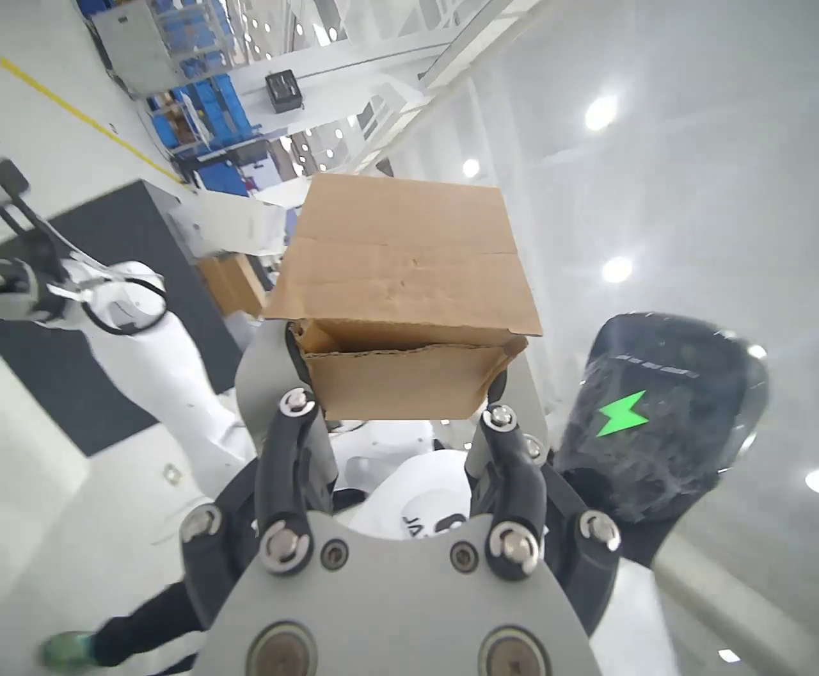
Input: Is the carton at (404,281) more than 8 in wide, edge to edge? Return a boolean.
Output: false
